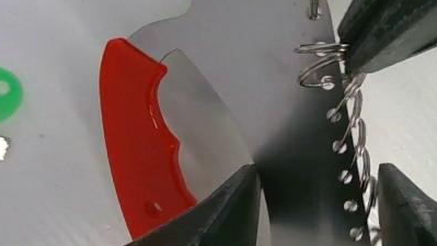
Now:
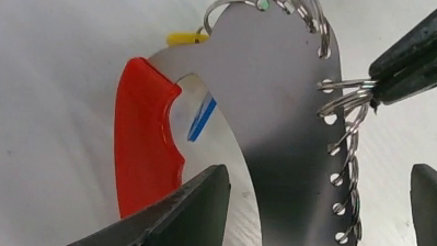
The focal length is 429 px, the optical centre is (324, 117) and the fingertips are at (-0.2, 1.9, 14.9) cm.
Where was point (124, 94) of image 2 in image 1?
[107, 79]
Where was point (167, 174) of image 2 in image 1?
[162, 158]
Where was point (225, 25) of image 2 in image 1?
out of view
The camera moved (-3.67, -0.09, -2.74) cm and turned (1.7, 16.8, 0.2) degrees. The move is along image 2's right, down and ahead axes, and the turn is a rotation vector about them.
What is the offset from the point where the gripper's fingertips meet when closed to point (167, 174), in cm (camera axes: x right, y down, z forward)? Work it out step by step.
In image 1: (162, 158)
Lens distortion: small
With the camera's turn undone = (162, 158) rotated by (-1.7, -16.8, -0.2) degrees = (-6, 180)
Shift in x = -6 - 167 = -173 px
Pixels from centre = -6 - 324 = -330 px
Depth = (focal length * move right - pixels from centre * move ahead) / shift = (429 * (-3.67) - (-330) * (-2.74)) / (-173) = (-1574.43 - 904.2) / (-173) = -2478.63 / (-173) = 14.3 cm
Right of the camera = (x - centre x) * depth / focal length = (167 - 324) * 14.3 / 429 = -5.2 cm
Down from the camera = (y - centre y) * depth / focal length = (174 - 117) * 14.3 / 429 = 1.9 cm
From the fingertips = (right, down, depth) - fingertips = (-5.2, 1.9, 14.3) - (-0.2, 1.9, 14.9) = (-5.0, 0.0, -0.6) cm
If I closed now, would that point be between the fingertips? no
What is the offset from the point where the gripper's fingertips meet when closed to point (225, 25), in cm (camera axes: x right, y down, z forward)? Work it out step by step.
In image 1: out of view, so can't triangulate
Depth ≈ 13.1 cm
Right of the camera = (x - centre x) * depth / focal length = (225 - 324) * 13.1 / 429 = -3.0 cm
Down from the camera = (y - centre y) * depth / focal length = (25 - 117) * 13.1 / 429 = -2.8 cm
From the fingertips = (right, down, depth) - fingertips = (-3.0, -2.8, 13.1) - (-0.2, 1.9, 14.9) = (-2.8, -4.7, -1.8) cm
If I closed now, would that point be between the fingertips? no
